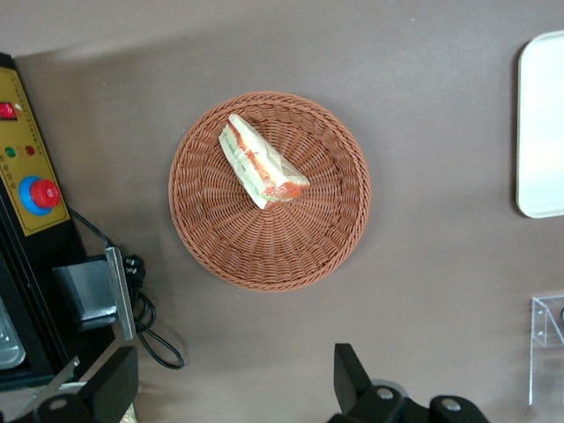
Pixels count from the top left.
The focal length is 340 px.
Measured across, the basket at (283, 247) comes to 291 millimeters.
